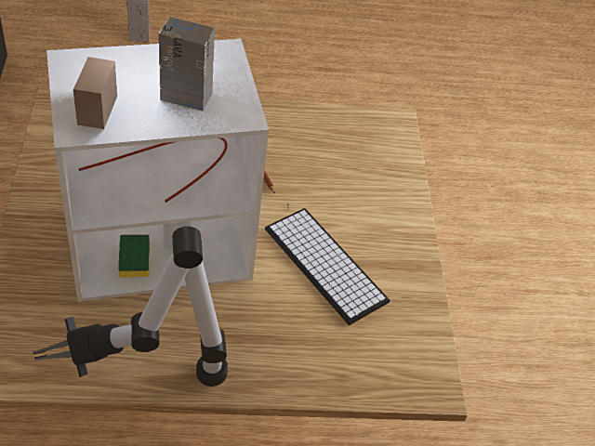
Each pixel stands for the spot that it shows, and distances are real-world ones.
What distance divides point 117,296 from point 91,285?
0.223 ft

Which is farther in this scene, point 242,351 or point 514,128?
point 514,128

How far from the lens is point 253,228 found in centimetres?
198.6

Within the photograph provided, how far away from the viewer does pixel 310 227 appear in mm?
2254

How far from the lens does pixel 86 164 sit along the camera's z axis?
1.98 metres

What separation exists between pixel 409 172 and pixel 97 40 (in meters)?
1.84

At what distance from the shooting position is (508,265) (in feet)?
10.20

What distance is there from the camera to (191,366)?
6.427 feet

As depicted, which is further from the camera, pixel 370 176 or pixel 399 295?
pixel 370 176

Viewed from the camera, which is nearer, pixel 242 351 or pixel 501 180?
pixel 242 351

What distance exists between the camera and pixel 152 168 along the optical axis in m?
1.99

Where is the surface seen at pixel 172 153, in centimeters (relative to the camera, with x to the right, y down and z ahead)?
(-29.6, -16.4, 203.2)

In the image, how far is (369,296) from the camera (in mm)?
2121

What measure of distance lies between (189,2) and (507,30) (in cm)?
150.1

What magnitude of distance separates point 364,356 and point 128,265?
607 mm

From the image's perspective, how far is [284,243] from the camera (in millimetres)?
2207

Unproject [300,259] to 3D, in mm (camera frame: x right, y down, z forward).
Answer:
(8, 93, 2178)
